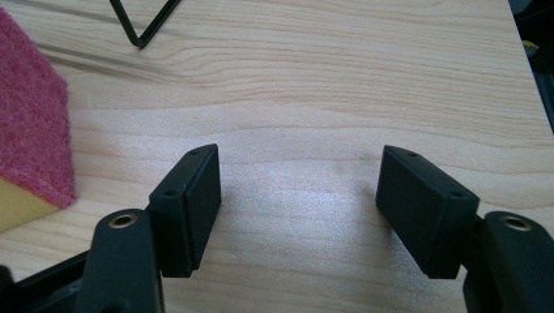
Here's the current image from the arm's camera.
depth reading for point (356, 200): 11 cm
point (339, 127) distance from viewpoint: 12 cm
more distant: point (447, 204) or point (239, 119): point (239, 119)
point (407, 162) camera range: 8 cm
camera-nearest of point (58, 106) and point (197, 211): point (197, 211)
3D distance between point (239, 119) and point (197, 211): 6 cm
